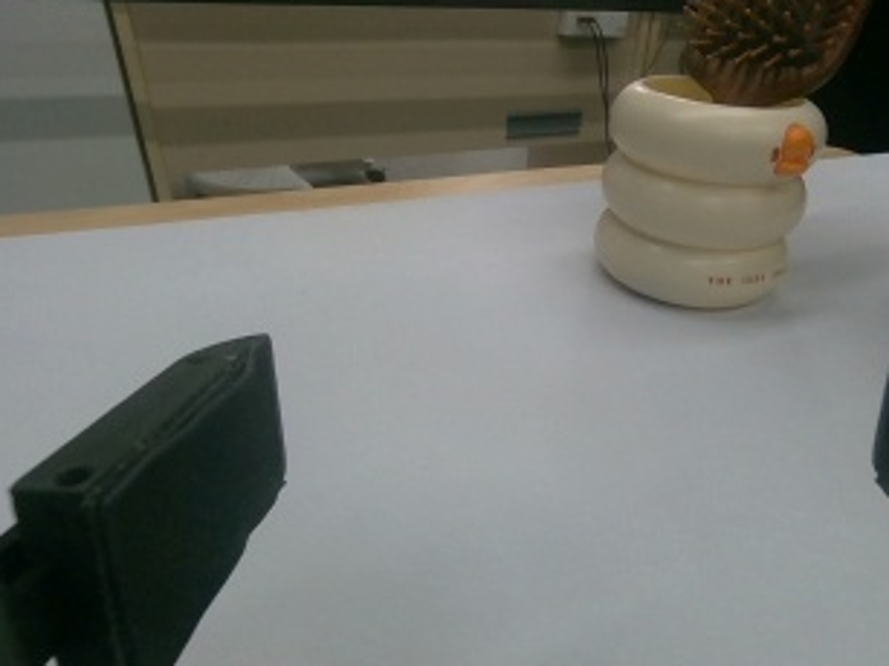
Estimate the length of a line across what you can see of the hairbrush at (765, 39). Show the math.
Physical size ≈ 7.3 cm
Edges: (690, 39), (852, 39)
Size in pixels = 852 − 690 = 162 px
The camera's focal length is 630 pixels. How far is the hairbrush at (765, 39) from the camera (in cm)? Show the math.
Distance = focal length × physical size / size in pixels = 630 × 7.3 / 162 = 28.4 cm
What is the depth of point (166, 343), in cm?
26.7
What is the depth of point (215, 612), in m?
0.16
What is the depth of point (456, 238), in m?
0.38
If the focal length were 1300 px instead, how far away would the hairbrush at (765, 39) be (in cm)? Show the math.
Distance = focal length × physical size / size in pixels = 1300 × 7.3 / 162 = 58.6 cm
